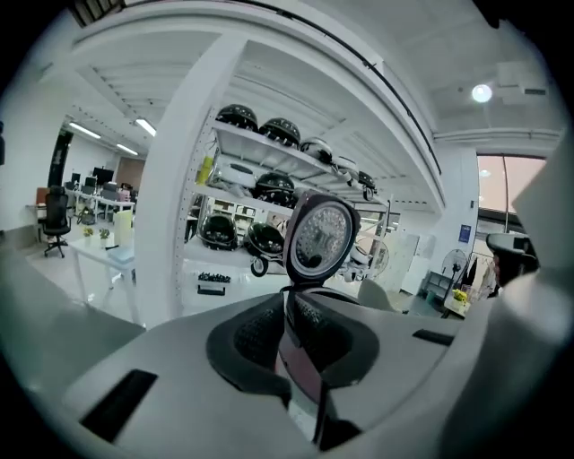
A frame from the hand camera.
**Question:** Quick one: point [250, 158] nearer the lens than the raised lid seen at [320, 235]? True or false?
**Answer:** false

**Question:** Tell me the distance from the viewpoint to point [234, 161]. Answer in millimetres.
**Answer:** 1289 mm

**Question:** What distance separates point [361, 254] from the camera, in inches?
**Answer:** 58.8 in

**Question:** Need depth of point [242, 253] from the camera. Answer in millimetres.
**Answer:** 1064 mm

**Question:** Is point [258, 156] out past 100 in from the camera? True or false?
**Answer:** false

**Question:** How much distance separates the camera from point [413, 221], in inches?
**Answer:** 135.4 in

